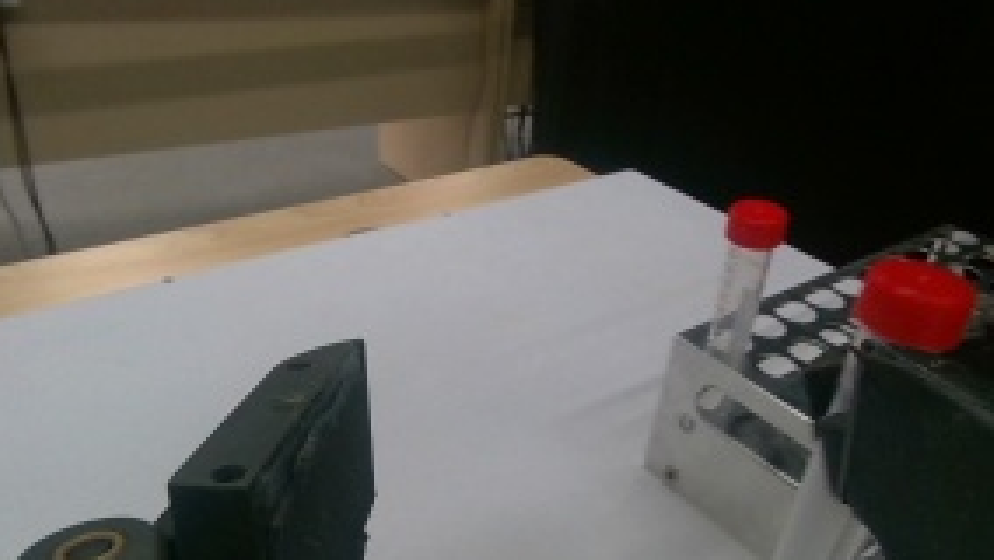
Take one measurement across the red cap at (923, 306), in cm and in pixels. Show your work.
True size ≈ 2.1 cm
Endpoints: (865, 287), (968, 322)
Size in pixels = sqrt((968 - 865)^2 + (322 - 287)^2) = 109 px
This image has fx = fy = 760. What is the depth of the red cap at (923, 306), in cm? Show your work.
Distance from the camera = focal length * true size / size in pixels = 760 * 2.1 / 109 = 14.6 cm
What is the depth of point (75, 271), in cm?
47.9
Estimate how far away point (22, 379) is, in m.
0.364
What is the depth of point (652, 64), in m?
1.380
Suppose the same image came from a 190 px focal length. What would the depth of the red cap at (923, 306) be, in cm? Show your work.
Distance from the camera = focal length * true size / size in pixels = 190 * 2.1 / 109 = 3.7 cm
